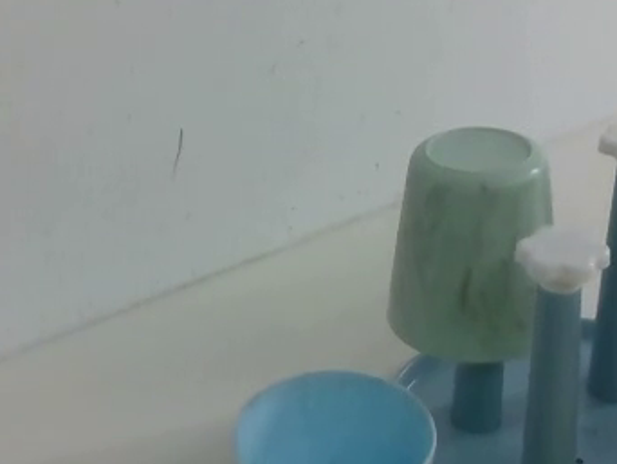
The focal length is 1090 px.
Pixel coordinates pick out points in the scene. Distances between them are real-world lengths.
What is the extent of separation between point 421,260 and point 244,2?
199 mm

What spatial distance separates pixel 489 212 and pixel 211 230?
234mm

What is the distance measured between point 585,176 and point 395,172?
5.64 inches

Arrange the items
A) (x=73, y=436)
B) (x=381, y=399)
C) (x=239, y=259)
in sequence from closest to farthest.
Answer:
(x=381, y=399), (x=73, y=436), (x=239, y=259)

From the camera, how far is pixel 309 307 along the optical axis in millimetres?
657

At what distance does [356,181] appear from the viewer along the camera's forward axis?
71.3 centimetres

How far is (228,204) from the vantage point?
665mm

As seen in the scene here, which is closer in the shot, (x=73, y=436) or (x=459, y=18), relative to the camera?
(x=73, y=436)

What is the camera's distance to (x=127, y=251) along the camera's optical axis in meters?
0.638

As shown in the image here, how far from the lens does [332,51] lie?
2.167 feet

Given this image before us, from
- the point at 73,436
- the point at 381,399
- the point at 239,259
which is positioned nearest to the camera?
the point at 381,399

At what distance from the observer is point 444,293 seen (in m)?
0.501

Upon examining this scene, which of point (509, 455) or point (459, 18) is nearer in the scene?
point (509, 455)

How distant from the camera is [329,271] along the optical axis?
0.693m

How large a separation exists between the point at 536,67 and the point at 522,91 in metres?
0.018

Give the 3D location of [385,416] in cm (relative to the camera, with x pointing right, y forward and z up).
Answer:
(3.2, 45.7, -7.7)

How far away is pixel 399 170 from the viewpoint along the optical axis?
72.9 cm

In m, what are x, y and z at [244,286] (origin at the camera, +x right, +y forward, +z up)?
(-0.040, 0.679, -0.034)

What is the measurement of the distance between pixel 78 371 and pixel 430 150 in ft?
0.804

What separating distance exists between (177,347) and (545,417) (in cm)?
23.5

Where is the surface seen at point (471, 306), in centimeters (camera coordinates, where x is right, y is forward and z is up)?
(7.3, 49.7, -3.4)

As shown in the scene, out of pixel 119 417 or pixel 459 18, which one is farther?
pixel 459 18

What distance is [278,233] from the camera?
697 mm
